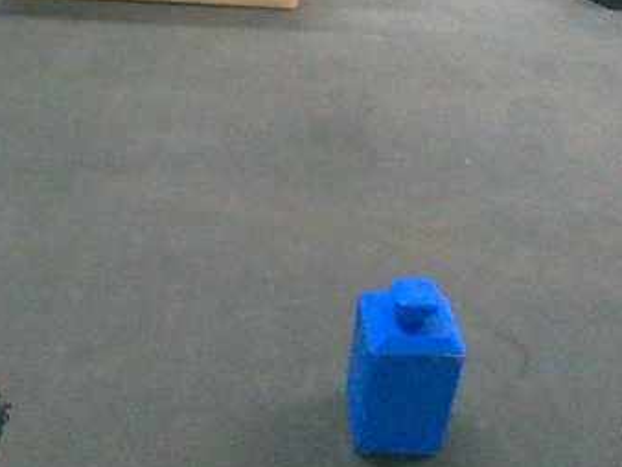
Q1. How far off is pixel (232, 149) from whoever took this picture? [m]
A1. 0.694

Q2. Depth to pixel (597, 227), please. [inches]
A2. 24.0

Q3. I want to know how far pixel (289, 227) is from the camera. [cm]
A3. 57.5

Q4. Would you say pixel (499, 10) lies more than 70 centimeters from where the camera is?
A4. yes

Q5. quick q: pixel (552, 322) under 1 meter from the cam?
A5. yes

